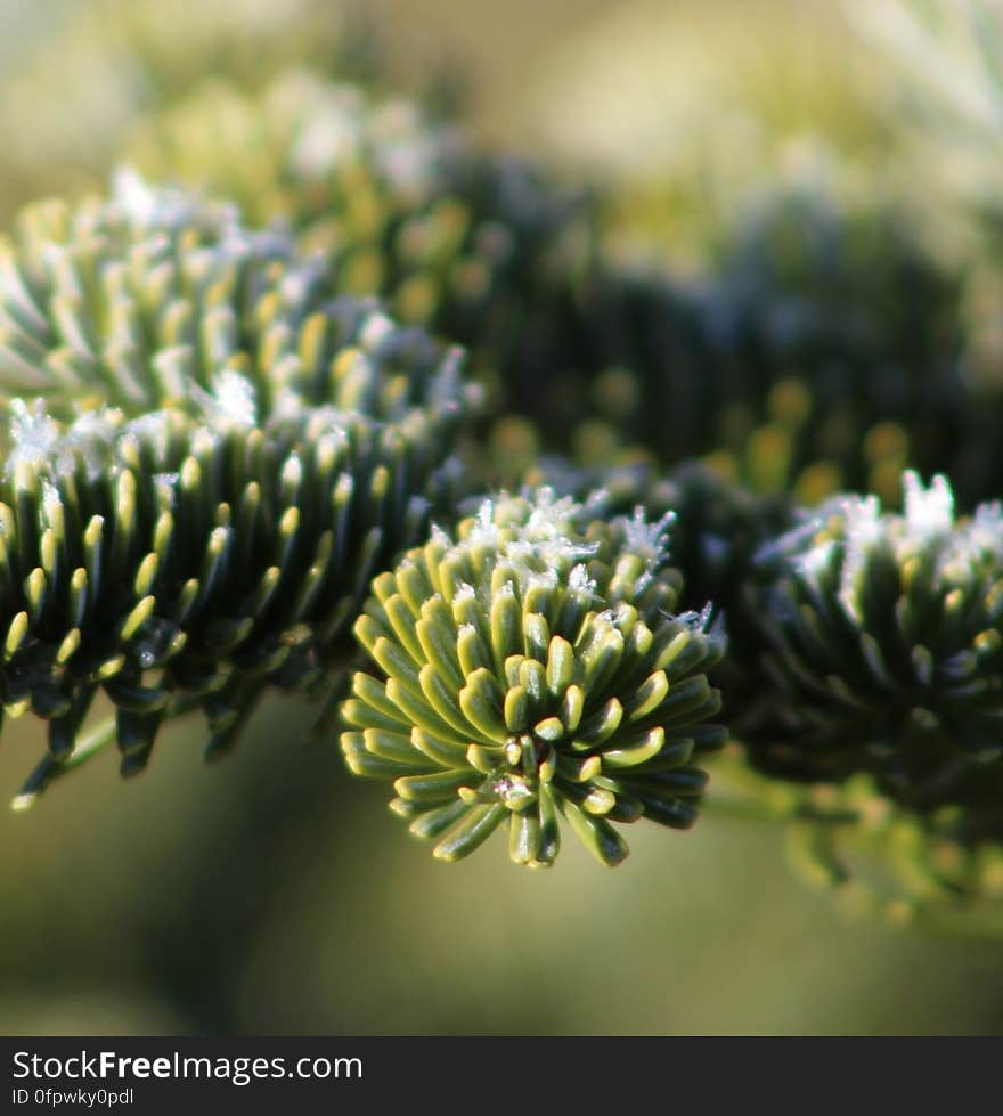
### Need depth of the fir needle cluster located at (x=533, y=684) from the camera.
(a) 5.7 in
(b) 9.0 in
a

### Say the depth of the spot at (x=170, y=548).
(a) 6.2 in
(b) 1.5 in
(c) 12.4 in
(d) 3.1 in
a

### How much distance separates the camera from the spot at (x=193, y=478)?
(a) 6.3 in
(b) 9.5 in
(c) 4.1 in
a

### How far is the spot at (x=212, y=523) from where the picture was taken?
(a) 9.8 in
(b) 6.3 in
b

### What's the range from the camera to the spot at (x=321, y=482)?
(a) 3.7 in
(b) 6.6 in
b

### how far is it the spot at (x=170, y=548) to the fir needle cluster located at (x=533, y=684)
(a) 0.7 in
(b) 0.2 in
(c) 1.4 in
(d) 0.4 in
c

